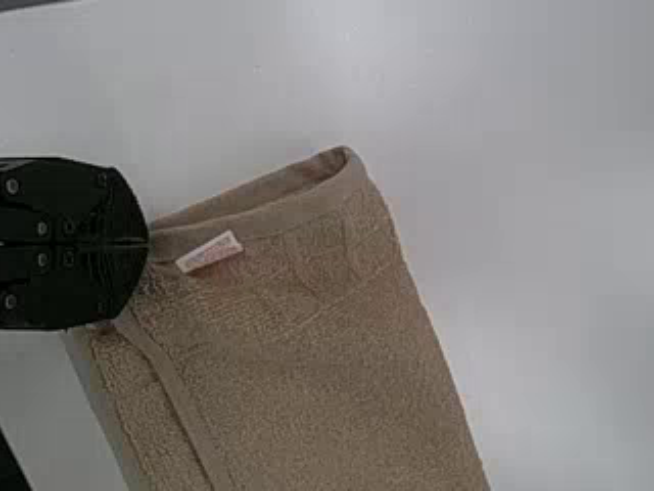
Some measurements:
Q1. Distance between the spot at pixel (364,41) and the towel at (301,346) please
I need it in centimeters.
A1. 17.8 centimeters

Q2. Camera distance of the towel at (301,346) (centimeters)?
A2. 23.2 centimeters

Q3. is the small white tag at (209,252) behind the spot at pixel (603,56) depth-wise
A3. no

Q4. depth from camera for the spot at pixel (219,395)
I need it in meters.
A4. 0.217 meters

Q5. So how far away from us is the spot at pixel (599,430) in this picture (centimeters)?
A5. 35.4 centimeters

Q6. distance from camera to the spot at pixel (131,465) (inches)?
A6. 7.5 inches

